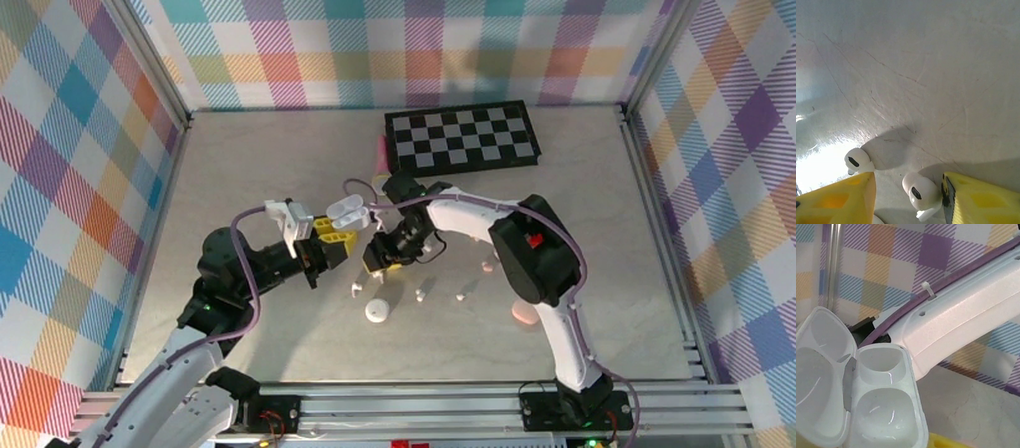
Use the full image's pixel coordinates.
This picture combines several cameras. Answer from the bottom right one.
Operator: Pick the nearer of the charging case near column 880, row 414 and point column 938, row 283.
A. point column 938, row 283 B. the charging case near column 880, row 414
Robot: B
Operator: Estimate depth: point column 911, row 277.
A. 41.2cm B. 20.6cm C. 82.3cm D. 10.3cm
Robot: C
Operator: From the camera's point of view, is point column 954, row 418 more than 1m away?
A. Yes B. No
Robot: B
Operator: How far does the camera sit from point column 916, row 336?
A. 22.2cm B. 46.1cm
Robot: A
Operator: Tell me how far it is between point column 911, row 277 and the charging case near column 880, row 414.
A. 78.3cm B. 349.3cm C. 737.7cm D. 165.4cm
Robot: A
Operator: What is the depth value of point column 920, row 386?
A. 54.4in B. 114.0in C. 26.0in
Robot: C
